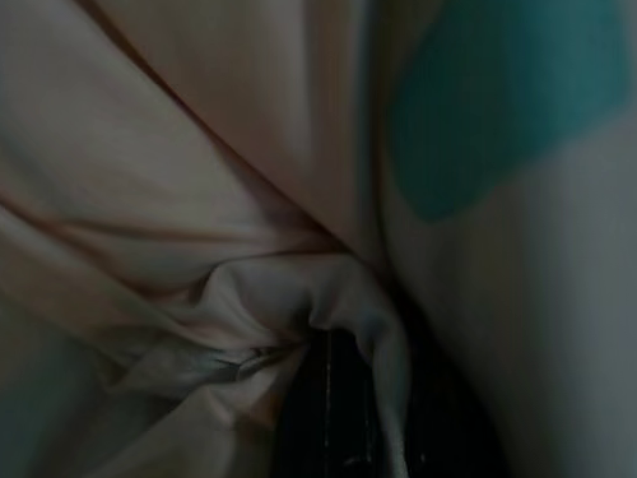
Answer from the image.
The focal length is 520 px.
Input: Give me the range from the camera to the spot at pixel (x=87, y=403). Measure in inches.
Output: ~4.0 inches.
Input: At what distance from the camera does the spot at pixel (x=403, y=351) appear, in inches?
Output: ~3.0 inches.
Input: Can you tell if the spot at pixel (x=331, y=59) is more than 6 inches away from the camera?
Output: No.
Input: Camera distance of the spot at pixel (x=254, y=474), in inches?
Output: ~3.3 inches.
